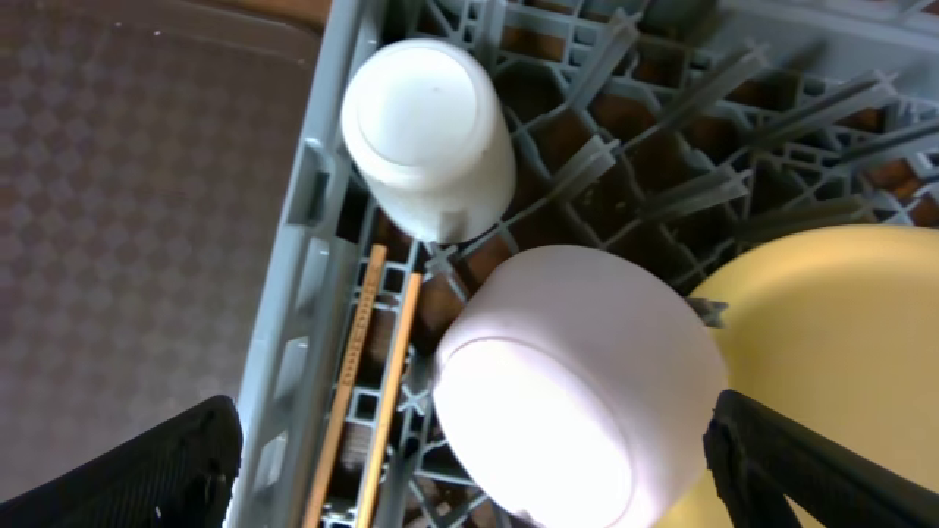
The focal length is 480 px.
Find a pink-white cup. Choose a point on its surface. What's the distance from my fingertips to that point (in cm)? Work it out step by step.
Where the fingertips would meet: pixel (464, 436), depth ≈ 9.5 cm
Pink-white cup: pixel (580, 385), depth ≈ 15.1 cm
Forward = object depth − fingertip depth = 15.1 − 9.5 = 5.6 cm
Right of the fingertips ≈ 3.7 cm
Down from the fingertips ≈ 0.4 cm
Distance = √(forward² + right² + down²) = √(5.6² + 3.7² + 0.4²) = 6.7 cm
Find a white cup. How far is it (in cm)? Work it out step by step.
Location: (429, 135)
Edge pixels: (360, 170), (502, 113)
Apparent size = √((502 − 360)² + (170 − 113)²) = 153 px
True size ≈ 5.5 cm
Depth = focal length × true size ÷ apparent size = 480 × 5.5 ÷ 153 = 17.3 cm
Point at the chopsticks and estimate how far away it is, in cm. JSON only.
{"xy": [392, 385], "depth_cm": 24.3}
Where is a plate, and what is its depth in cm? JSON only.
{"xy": [844, 299], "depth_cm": 18.1}
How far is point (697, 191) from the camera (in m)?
0.204
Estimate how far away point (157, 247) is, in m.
0.262
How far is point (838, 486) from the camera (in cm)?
6.1
